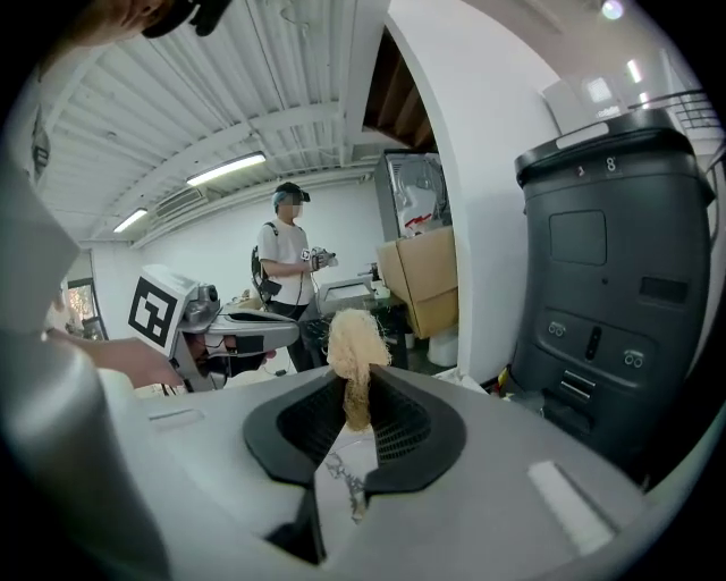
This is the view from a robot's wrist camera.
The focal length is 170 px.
larger camera distance point (385, 234) or point (435, 194):
Point (385, 234).
farther from camera (point (381, 275) vs point (489, 296)):
Point (381, 275).
nearer to lens (point (261, 216) / point (394, 148)):
Point (394, 148).
distance from camera to point (416, 284):
0.67 m.
